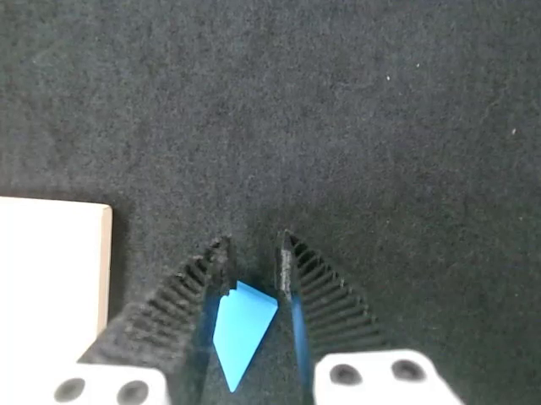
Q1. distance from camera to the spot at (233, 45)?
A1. 13.3 centimetres

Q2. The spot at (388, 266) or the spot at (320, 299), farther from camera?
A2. the spot at (388, 266)

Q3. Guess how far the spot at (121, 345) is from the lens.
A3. 8.3 centimetres

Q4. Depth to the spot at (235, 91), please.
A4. 13.4 centimetres

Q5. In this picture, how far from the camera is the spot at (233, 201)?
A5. 13.7 centimetres

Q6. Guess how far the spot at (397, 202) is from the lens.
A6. 13.6 centimetres

